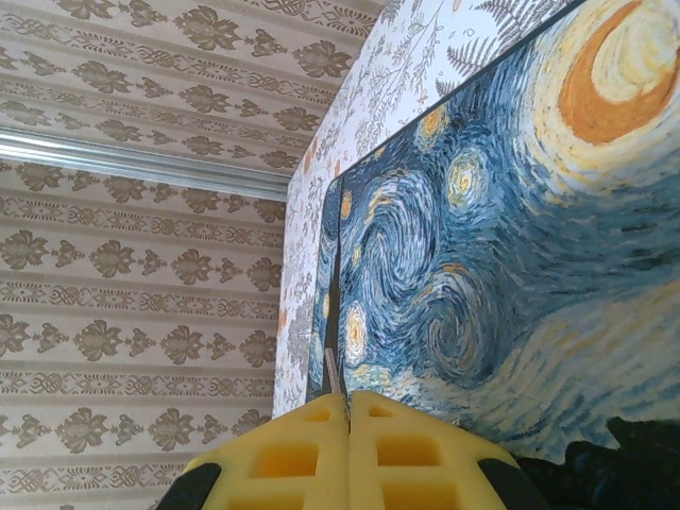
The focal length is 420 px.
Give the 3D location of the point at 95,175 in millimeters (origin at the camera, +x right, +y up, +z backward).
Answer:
(-453, 144, -751)

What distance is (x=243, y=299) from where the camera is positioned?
789 millimetres

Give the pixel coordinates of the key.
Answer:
[332, 374]

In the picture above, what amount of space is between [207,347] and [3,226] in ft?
1.293

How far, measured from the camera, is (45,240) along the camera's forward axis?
703 millimetres

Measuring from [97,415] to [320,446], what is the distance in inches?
29.83

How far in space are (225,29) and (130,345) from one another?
532mm

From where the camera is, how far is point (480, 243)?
0.115 meters

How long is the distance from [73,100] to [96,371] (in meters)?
0.431

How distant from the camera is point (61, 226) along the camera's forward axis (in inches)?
28.16

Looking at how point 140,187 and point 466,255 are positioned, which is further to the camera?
point 140,187

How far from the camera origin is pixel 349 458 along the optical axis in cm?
6.4

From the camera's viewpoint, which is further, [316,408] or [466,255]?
[466,255]

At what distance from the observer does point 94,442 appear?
2.171 feet

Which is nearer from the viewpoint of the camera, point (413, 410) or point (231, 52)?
point (413, 410)

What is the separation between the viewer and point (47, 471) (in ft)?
2.083

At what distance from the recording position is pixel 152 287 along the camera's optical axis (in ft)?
2.435

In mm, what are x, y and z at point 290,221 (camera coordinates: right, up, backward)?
(-90, 57, -710)
